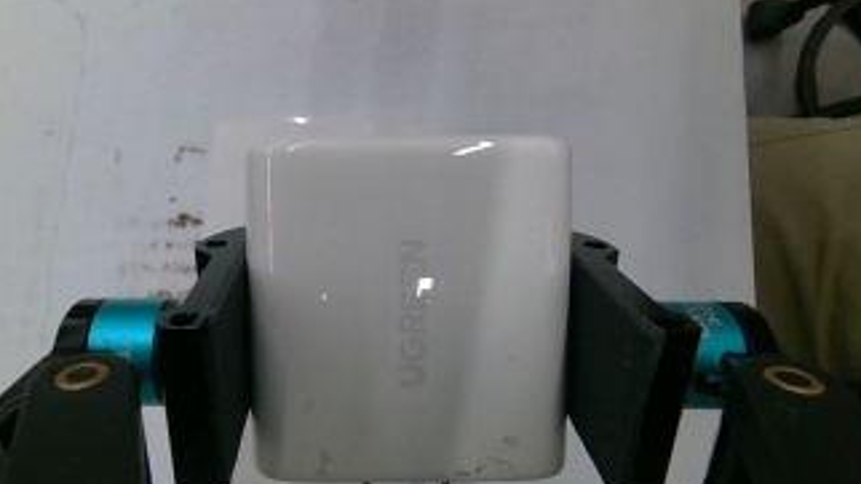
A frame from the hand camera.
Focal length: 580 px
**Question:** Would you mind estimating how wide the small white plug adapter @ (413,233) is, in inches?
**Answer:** 1.6 in

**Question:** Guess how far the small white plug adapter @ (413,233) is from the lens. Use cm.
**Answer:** 7.3 cm

